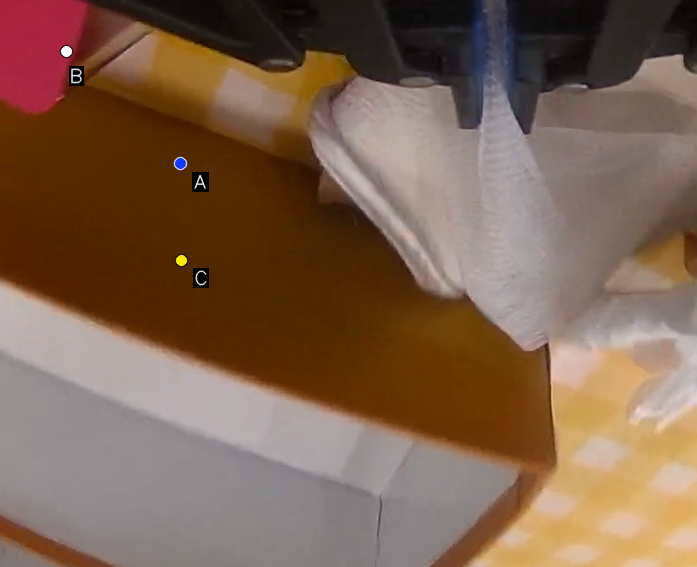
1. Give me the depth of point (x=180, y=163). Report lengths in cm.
23.4
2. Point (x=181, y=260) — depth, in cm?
19.8
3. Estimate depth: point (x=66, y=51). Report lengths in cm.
12.1
